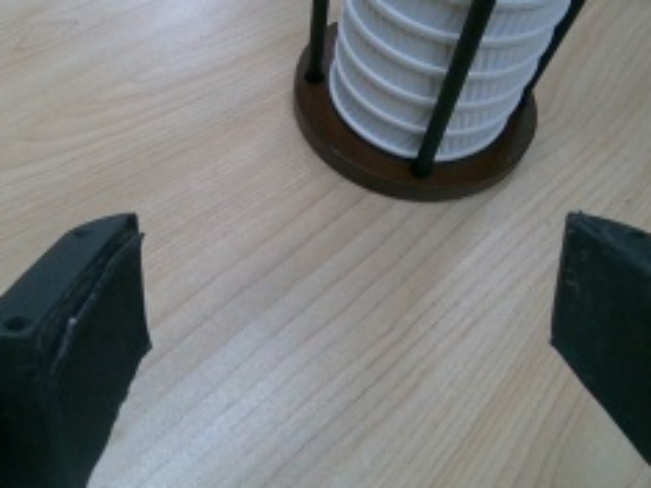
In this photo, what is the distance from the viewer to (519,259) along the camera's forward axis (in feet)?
0.791

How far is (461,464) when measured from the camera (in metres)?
0.198

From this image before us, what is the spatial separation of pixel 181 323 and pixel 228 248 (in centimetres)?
3.4

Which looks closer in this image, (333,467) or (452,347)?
(333,467)

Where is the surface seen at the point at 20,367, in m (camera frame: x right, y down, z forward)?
(-0.033, 0.013, 0.063)

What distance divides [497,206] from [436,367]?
0.077 metres

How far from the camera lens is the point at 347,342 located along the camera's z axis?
8.43 inches

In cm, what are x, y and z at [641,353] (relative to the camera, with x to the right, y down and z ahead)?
(4.2, 1.5, 8.4)

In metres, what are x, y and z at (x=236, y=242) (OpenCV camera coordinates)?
(-0.034, -0.001, 0.228)

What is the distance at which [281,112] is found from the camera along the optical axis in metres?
0.265

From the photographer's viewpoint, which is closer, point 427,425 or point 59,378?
point 59,378

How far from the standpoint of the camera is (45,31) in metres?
0.273

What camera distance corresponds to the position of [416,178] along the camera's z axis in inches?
9.52

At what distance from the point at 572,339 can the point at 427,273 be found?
0.132 meters

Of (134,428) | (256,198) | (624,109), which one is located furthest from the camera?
(624,109)

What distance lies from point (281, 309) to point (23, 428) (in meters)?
0.153

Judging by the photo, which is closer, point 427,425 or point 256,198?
point 427,425

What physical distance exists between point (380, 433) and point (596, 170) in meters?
0.156

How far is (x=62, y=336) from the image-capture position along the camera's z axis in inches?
2.70

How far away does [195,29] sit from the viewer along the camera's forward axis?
11.26 inches

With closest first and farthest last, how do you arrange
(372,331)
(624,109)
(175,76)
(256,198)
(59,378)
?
(59,378) < (372,331) < (256,198) < (175,76) < (624,109)

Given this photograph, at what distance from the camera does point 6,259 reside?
0.212 metres

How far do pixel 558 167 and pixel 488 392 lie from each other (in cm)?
11.2
